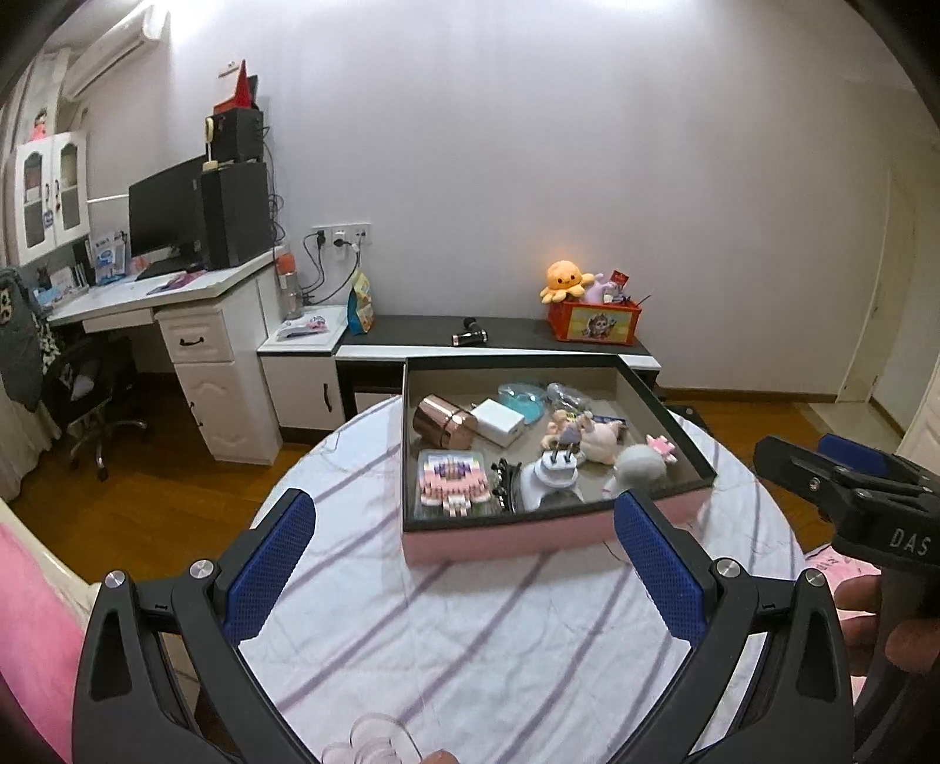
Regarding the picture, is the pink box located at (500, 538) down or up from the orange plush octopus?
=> down
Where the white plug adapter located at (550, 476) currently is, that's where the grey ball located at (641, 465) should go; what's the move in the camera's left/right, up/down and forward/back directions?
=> 78mm to the left, then 8mm down, then 11mm forward
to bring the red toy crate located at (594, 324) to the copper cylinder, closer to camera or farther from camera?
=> closer
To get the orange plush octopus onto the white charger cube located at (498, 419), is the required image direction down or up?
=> down
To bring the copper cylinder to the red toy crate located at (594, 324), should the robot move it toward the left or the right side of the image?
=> right
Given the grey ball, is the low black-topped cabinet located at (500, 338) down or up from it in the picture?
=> up
